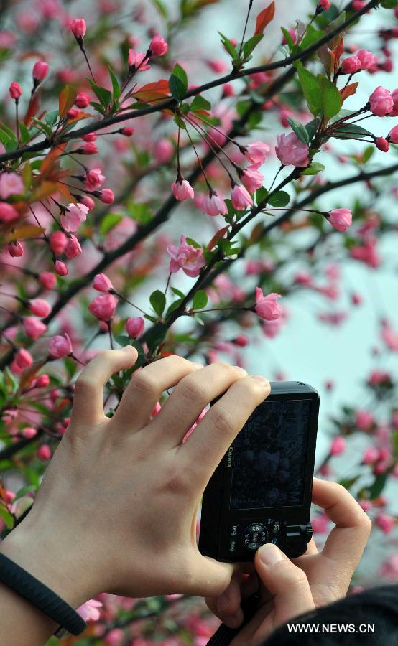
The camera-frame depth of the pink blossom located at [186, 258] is 71 cm.
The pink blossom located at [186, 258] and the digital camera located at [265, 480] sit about 16 cm from each other.
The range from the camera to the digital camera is 67 cm.
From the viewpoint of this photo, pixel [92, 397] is 60 cm away.
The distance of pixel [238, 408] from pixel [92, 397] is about 8 cm.
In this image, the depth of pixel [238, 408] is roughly 59 cm.
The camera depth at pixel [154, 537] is 59 cm.
